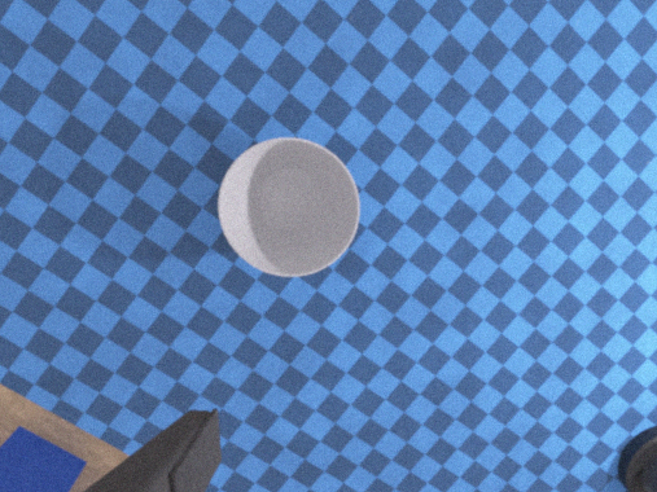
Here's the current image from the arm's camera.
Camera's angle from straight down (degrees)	13
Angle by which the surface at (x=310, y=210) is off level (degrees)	0
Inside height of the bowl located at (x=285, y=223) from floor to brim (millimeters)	53
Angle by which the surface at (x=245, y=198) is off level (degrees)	52
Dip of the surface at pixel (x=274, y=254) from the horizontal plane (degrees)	63
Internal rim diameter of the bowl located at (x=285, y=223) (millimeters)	104
